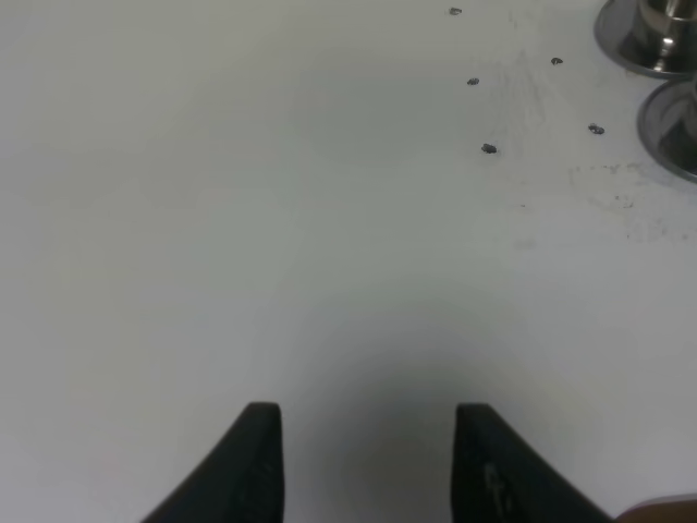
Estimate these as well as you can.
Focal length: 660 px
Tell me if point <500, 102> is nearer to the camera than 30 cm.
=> No
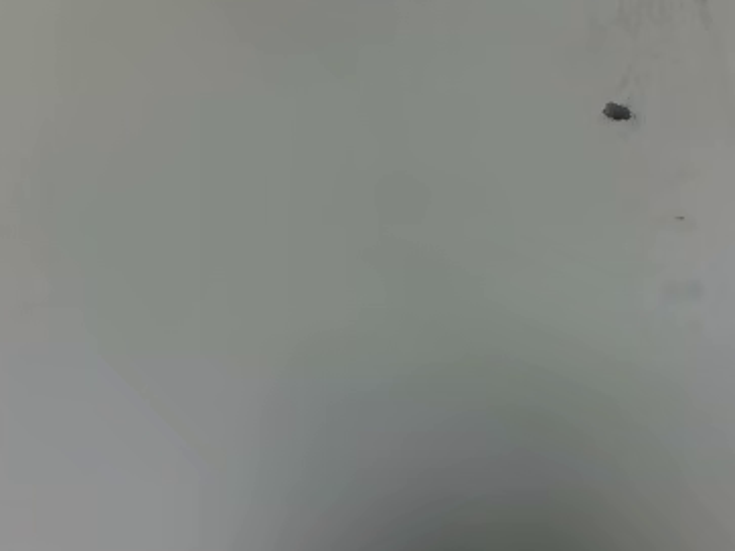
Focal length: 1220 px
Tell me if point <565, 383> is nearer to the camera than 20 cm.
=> No
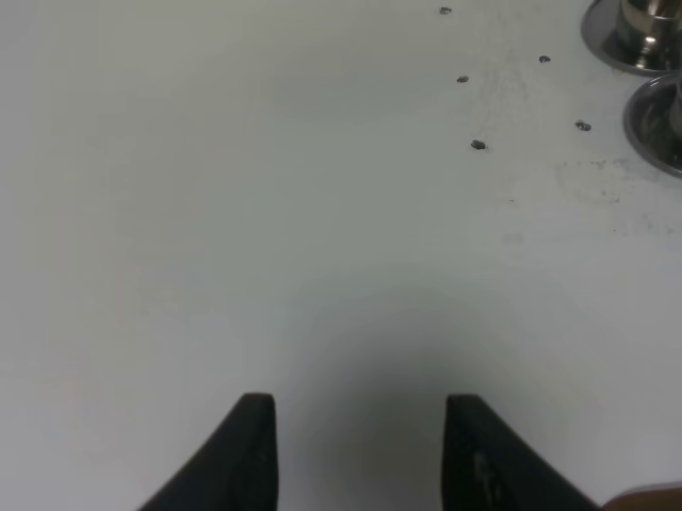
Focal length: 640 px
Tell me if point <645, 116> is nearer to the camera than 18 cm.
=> No
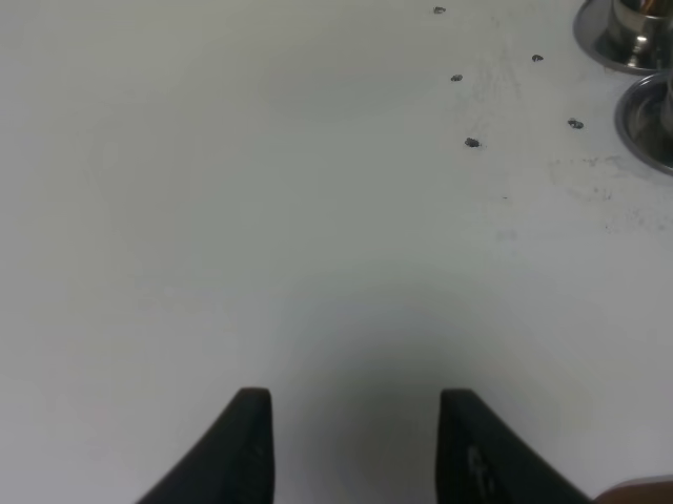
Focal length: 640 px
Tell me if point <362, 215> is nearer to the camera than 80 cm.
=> Yes
